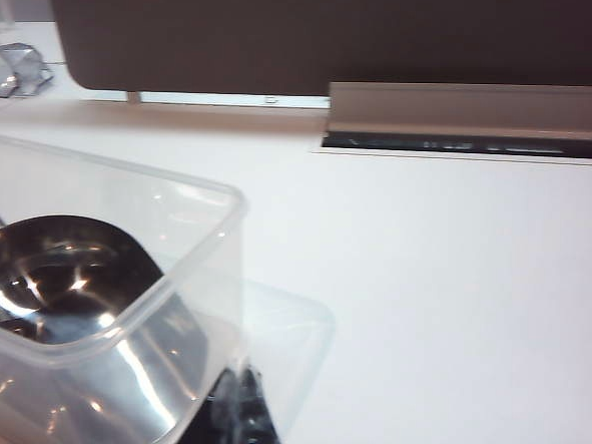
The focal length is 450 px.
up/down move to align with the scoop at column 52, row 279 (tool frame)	Down by 8 centimetres
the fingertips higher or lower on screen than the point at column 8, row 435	Higher
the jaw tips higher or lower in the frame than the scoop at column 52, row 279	Lower
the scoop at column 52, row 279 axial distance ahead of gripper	17 centimetres
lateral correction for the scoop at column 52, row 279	Left
